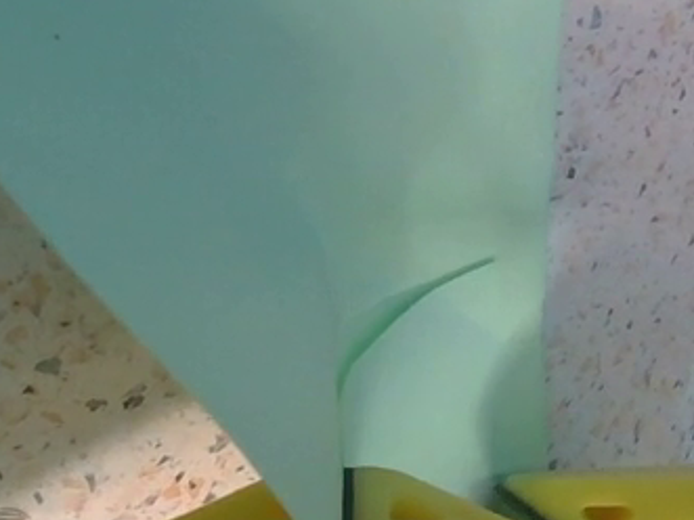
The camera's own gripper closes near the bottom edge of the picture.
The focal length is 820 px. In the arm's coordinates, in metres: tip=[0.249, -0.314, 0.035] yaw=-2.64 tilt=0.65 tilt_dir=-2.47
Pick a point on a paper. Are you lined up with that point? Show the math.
Paper: at (206, 24)
Where the gripper would land if lowered straight down: (243, 414)
Offset right in the picture ≈ 0.000 m
Offset up in the picture ≈ 0.051 m
Picture right, in the arm's axes = (cos(yaw), sin(yaw)) = (cos(-2.64), sin(-2.64)) = (-0.877, -0.481)
Picture up, in the arm's axes = (-sin(yaw), cos(yaw)) = (0.481, -0.877)
Move = offset right · picture right + offset up · picture up = 0.000 · (-0.877, -0.481) + 0.051 · (0.481, -0.877) = (0.025, -0.045) m
Goal = tip + move = (0.249, -0.314) + (0.025, -0.045) = (0.274, -0.359) m
Length of the move = √(0.025² + (-0.045)²) = 0.051 m
Lined up (within 0.02 m)? 0.051 ≥ 0.02, so no
